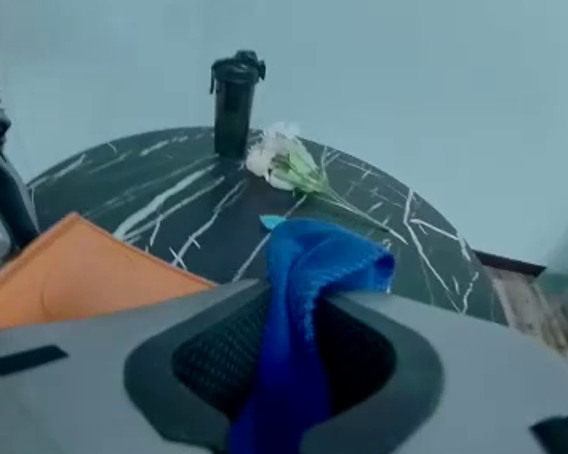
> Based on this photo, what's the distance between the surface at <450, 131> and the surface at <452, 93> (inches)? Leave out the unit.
6.8
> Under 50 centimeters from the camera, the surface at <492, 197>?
No
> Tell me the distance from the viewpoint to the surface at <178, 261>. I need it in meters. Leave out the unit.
0.290
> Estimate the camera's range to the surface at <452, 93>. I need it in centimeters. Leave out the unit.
77.3
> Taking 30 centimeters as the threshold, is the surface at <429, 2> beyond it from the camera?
Yes
